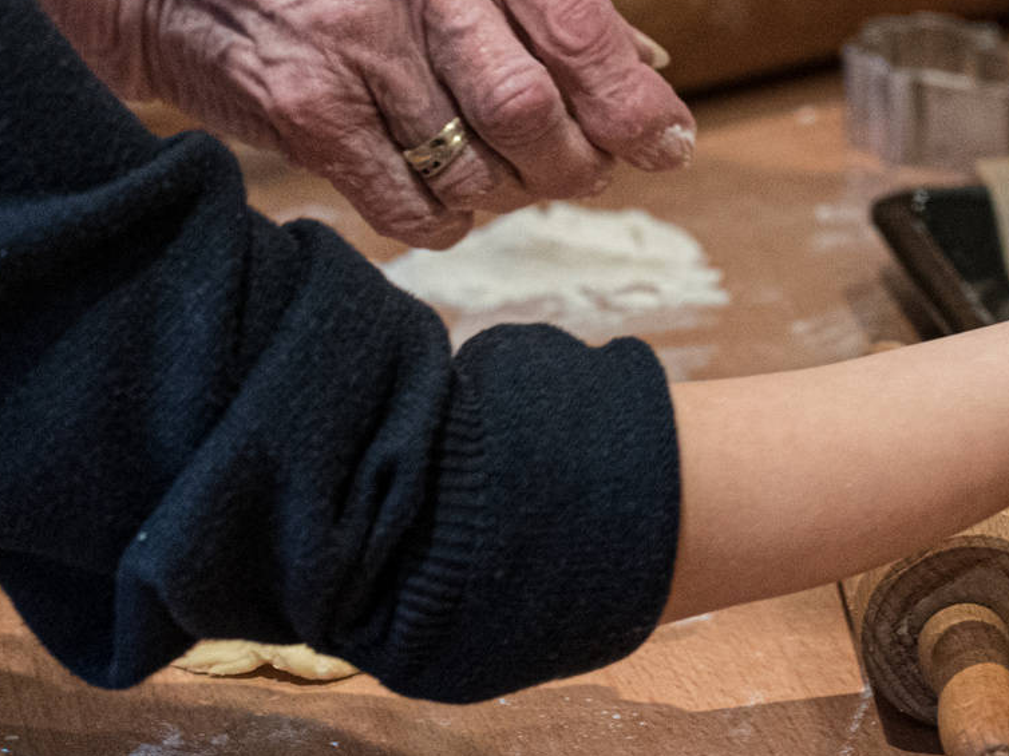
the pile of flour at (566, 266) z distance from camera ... 91.9 centimetres.
